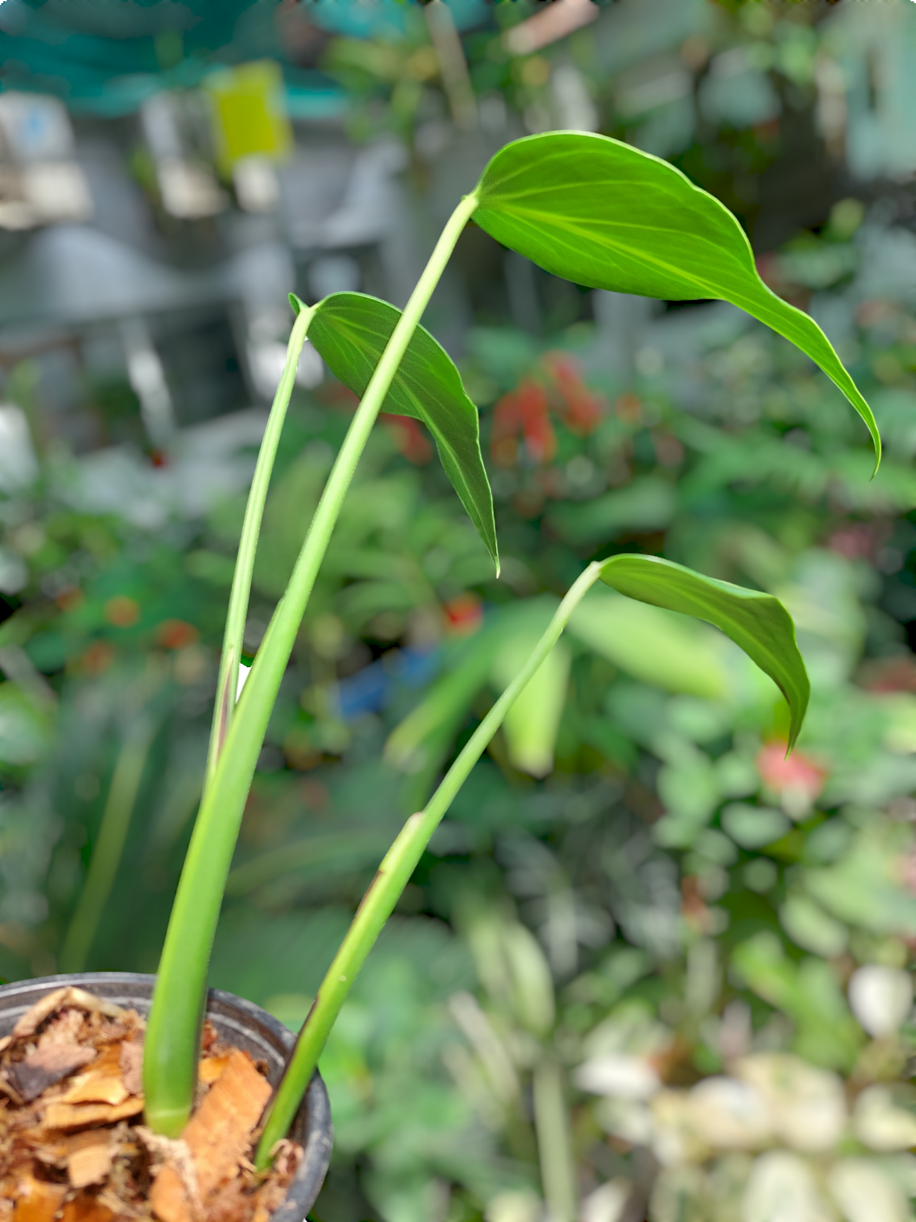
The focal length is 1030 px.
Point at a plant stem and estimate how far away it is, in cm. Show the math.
Location: (246, 746)
Edge pixels: (150, 1127), (473, 196)
Span in pixels = √((473 - 150)² + (1127 - 196)²) = 985 px
Real span ≈ 22.6 cm
Distance from the camera = focal length × real span / span in pixels = 1030 × 22.6 / 985 = 23.6 cm
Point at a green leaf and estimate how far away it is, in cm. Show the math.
Location: (635, 234)
Edge pixels: (492, 158), (877, 429)
Span in pixels = √((877 - 492)² + (429 - 158)²) = 471 px
Real span ≈ 10.5 cm
Distance from the camera = focal length × real span / span in pixels = 1030 × 10.5 / 471 = 23.0 cm
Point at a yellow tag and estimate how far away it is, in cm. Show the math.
Location: (248, 114)
Edge pixels: (230, 176), (247, 64)
Span in pixels = √((247 - 230)² + (176 - 64)²) = 113 px
Real span ≈ 17.0 cm
Distance from the camera = focal length × real span / span in pixels = 1030 × 17.0 / 113 = 155.0 cm
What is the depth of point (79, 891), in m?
0.646
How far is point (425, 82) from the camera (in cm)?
200.1
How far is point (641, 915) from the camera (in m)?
1.026
